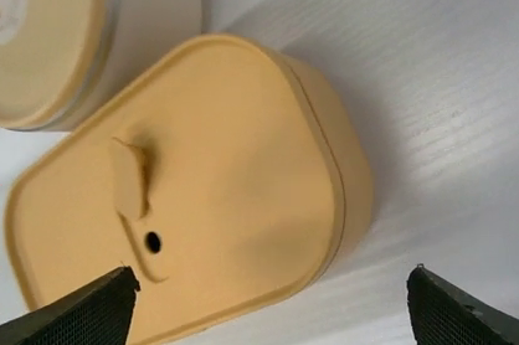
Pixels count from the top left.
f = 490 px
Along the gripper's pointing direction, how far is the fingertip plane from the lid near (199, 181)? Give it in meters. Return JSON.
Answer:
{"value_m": 0.049}
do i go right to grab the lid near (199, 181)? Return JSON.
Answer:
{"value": false}
